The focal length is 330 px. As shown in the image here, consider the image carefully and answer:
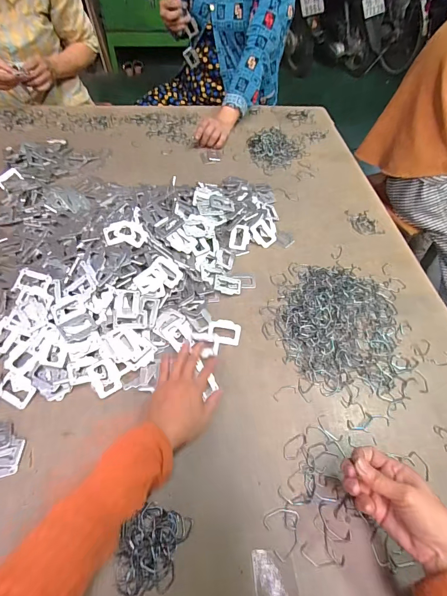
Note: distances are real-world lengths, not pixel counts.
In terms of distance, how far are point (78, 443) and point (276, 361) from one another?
0.998 ft

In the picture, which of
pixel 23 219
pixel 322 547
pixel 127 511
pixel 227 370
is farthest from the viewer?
pixel 23 219

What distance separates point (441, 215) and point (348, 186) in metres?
0.349

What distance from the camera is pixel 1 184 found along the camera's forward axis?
29.09 inches

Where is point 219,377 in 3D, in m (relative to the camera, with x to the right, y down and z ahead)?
(-0.006, 0.120, 0.493)

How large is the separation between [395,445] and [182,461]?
292mm

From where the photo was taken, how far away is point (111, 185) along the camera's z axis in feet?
2.531

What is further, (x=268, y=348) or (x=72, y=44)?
(x=72, y=44)

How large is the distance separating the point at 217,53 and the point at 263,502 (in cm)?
126.0

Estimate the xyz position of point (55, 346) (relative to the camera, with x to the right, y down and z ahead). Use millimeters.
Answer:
(-247, 71, 483)

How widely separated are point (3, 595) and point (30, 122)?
110.8cm

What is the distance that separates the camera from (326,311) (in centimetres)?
56.5

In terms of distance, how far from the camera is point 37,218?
669mm

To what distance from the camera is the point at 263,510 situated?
39.7cm

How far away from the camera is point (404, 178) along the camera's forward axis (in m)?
0.936

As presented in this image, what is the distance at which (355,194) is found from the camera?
31.20 inches

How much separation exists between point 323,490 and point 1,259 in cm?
65.3

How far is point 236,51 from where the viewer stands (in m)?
1.047

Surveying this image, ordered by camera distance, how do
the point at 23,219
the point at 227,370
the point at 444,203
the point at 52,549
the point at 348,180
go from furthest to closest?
the point at 444,203, the point at 348,180, the point at 23,219, the point at 227,370, the point at 52,549

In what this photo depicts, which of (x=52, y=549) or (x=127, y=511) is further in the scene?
(x=127, y=511)

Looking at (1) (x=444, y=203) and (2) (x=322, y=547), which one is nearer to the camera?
(2) (x=322, y=547)

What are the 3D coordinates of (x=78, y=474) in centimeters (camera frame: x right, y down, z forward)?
(-18.5, 22.5, 41.8)

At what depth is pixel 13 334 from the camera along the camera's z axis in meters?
0.501
